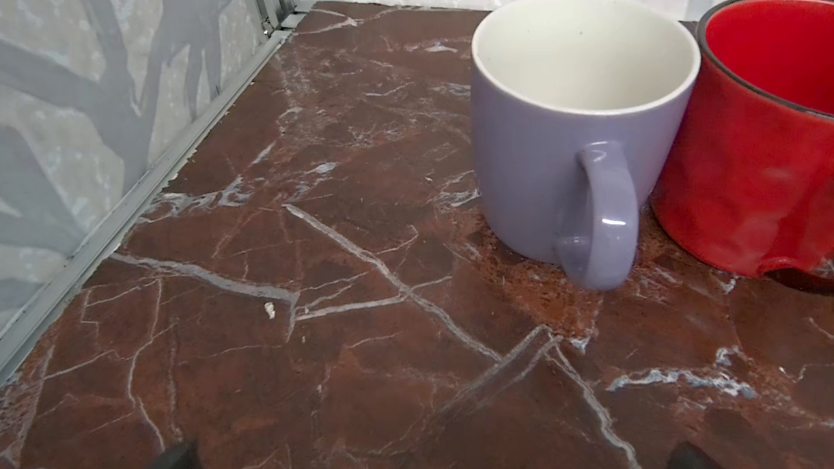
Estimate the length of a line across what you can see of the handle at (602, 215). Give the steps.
Actual size ≈ 4.6 cm
Opposite edges: (585, 287), (620, 147)
Size in the image = √((620 − 585)² + (287 − 147)²) = 144 px
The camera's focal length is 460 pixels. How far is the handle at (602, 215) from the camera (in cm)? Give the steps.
Distance from the camera = focal length × actual size / size in the image = 460 × 4.6 / 144 = 14.7 cm
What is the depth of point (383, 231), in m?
0.238
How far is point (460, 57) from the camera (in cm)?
34.4
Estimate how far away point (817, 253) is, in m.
0.186
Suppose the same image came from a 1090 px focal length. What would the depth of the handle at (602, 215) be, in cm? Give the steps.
Distance from the camera = focal length × actual size / size in the image = 1090 × 4.6 / 144 = 34.8 cm
